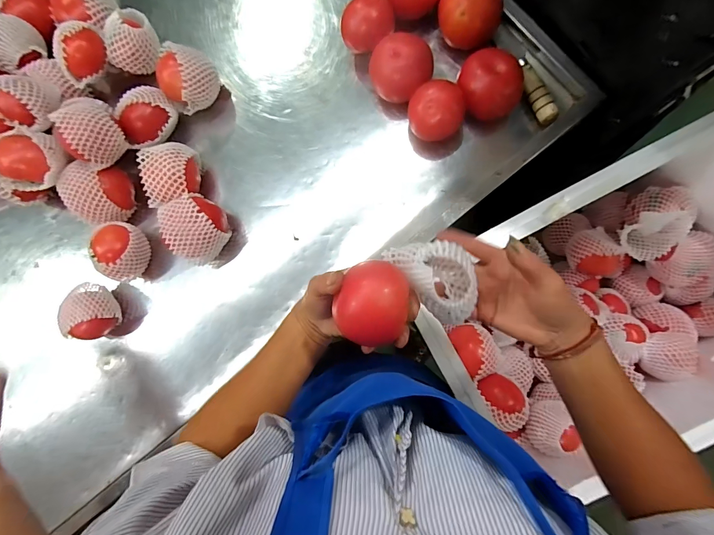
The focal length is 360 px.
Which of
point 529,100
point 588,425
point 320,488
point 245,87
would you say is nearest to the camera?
point 320,488

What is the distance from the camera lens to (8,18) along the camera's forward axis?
1.751 feet

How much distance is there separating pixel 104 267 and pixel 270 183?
265 mm

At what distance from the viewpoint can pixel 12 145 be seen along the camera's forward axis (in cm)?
49.6

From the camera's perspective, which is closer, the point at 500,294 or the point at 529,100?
the point at 500,294

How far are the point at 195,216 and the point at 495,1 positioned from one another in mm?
489

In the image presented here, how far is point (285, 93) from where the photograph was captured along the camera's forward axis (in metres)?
0.56

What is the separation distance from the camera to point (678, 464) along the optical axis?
298 millimetres

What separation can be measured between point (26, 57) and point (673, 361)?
3.522ft

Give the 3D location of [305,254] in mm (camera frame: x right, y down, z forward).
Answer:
(-79, -20, 542)

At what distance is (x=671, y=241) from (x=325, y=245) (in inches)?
20.75

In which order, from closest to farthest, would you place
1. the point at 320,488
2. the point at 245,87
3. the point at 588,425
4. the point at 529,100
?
the point at 320,488 < the point at 588,425 < the point at 529,100 < the point at 245,87

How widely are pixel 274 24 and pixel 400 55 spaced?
0.24m

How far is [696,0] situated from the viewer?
1.117ft

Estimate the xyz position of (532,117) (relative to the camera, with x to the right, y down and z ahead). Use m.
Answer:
(0.252, -0.216, 0.515)

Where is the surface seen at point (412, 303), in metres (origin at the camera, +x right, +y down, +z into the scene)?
(0.048, 0.031, 0.308)

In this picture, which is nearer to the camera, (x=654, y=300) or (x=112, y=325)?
(x=112, y=325)

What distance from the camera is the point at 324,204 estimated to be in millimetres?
537

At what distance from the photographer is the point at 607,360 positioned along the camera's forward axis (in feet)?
1.00

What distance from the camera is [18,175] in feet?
1.63

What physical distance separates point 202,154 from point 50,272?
1.099 feet

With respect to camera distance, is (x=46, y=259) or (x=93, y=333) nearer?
(x=93, y=333)

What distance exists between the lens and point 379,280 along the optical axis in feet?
0.97
